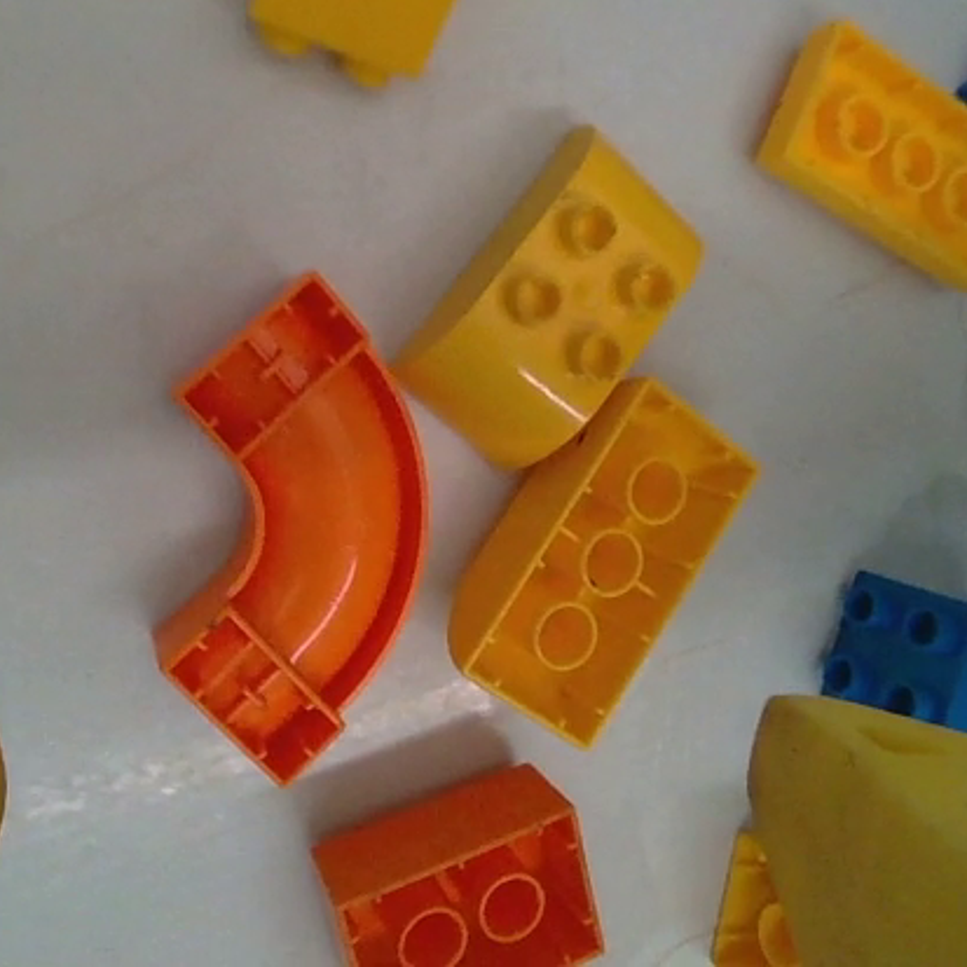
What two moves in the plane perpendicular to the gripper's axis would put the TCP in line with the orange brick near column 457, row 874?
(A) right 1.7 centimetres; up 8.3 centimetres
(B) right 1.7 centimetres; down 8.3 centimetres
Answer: (B) right 1.7 centimetres; down 8.3 centimetres
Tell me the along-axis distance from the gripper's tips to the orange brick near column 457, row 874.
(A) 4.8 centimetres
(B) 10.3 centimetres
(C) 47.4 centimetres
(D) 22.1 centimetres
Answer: (A) 4.8 centimetres
